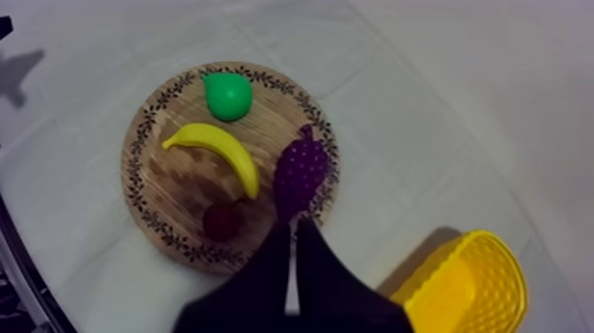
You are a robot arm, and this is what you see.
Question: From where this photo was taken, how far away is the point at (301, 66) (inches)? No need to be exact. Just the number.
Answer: 21

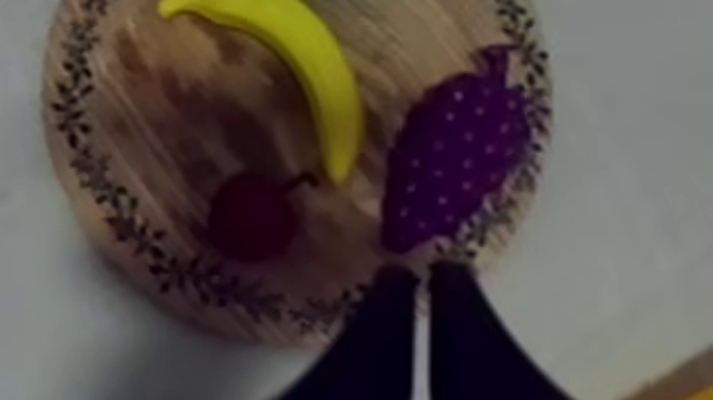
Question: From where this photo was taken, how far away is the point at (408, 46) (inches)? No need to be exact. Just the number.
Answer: 18

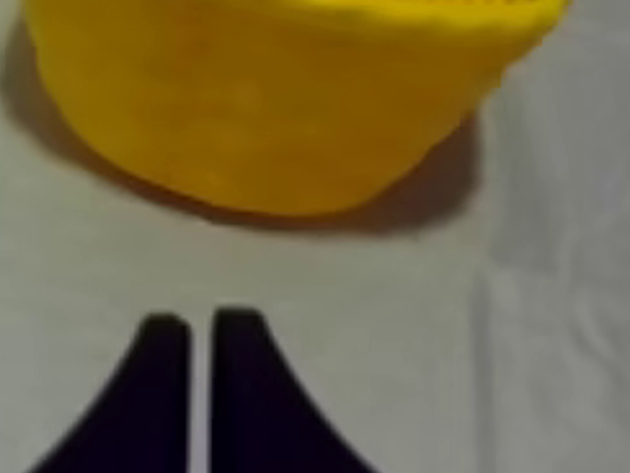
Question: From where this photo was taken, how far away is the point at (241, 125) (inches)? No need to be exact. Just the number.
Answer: 12

